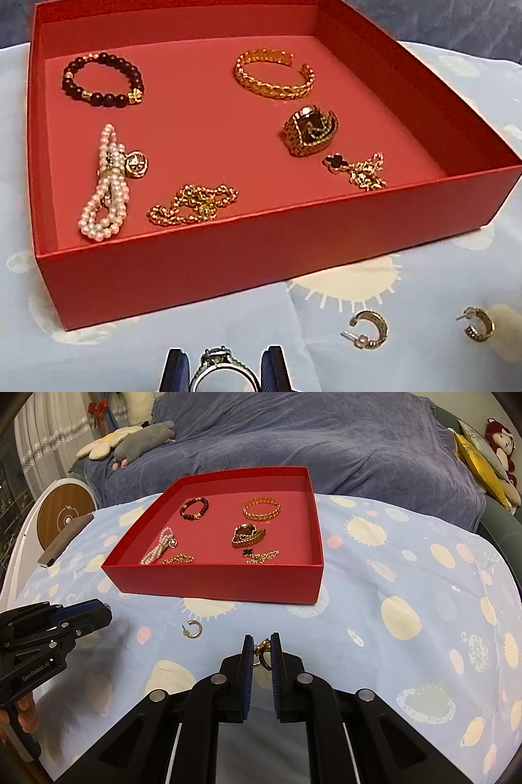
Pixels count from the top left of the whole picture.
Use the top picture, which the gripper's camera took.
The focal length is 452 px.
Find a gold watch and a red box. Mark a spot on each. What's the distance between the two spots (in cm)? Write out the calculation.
Gold watch: pixel (311, 132), depth ≈ 25.7 cm
Red box: pixel (270, 266), depth ≈ 18.9 cm
Offset across the image ≈ 8.3 cm
Depth offset = 25.7 − 18.9 = 6.8 cm
Straight-line distance = √(offset across the image² + depth offset²) = √(8.3² + 6.8²) = 10.7 cm
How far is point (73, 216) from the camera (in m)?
0.211
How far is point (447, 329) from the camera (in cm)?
19.8
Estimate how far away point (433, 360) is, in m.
0.186
